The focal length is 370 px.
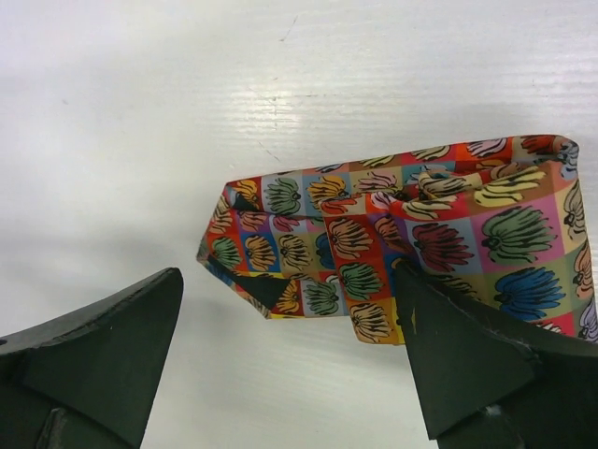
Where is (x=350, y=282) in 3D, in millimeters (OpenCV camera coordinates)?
(21, 23, 152)

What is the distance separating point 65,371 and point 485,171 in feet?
0.425

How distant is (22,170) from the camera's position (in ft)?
0.795

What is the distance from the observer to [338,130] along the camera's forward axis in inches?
6.40

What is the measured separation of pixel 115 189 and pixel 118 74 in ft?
0.211

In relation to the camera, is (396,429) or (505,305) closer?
(505,305)

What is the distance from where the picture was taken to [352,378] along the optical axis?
0.193m

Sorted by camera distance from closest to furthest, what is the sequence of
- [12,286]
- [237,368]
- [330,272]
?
1. [330,272]
2. [237,368]
3. [12,286]

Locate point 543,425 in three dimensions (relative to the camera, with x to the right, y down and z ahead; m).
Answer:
(0.041, 0.033, 0.062)

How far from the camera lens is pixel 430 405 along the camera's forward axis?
110 mm

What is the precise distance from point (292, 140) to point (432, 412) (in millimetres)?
122

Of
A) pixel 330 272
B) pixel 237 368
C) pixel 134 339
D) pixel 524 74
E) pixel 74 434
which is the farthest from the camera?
pixel 237 368

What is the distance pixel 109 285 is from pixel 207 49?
0.162 meters

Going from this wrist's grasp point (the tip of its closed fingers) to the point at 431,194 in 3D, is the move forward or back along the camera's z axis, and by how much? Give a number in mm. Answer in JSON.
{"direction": "back", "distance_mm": 23}

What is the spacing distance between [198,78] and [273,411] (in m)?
0.189

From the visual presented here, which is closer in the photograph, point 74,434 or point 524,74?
point 74,434

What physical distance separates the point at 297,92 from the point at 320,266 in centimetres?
8.0

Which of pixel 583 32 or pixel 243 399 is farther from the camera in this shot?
pixel 243 399

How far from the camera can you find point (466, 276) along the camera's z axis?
0.391 ft

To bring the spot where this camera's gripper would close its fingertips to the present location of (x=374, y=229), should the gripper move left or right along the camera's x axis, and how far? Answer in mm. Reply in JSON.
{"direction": "right", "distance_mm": 32}

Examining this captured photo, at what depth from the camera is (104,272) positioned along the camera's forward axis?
0.240 m

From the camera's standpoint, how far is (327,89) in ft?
0.524

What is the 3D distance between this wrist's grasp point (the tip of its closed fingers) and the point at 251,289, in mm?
54

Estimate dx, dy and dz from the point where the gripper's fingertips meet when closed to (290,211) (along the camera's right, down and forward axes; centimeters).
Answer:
(0.0, -2.7, 2.9)

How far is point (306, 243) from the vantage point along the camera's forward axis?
17.2cm

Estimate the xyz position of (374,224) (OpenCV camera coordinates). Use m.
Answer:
(0.027, -0.001, 0.134)

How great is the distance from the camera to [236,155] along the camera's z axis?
0.183 meters
